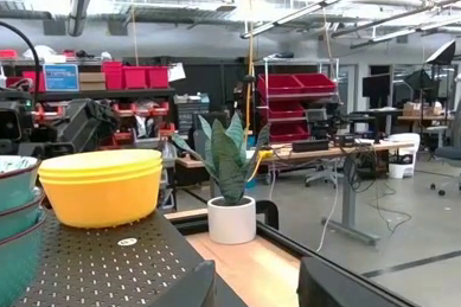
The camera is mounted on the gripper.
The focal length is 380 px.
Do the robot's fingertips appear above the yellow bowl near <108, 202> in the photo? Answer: no
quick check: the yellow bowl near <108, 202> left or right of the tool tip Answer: left
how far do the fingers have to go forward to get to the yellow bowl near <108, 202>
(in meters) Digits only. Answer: 0.228
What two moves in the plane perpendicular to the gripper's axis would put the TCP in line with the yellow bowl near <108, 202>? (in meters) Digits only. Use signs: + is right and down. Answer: (-0.108, 0.058)
